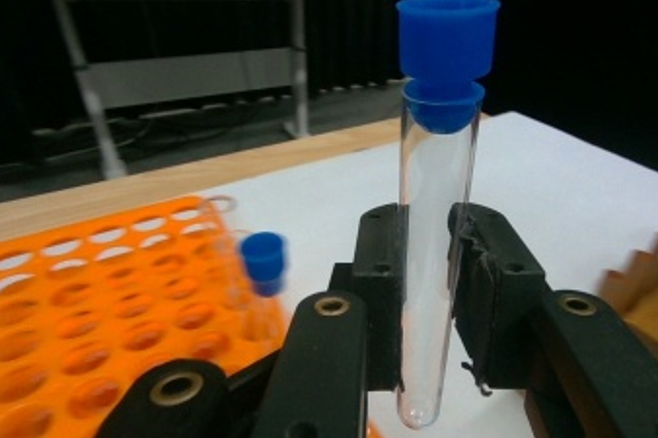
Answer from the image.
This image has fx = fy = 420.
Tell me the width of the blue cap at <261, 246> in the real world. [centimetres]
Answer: 1.3 cm
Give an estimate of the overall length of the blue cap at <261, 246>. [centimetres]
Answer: 2.2 cm
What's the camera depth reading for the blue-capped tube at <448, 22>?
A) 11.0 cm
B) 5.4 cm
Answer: B
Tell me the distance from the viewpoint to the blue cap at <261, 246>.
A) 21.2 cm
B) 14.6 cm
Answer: B
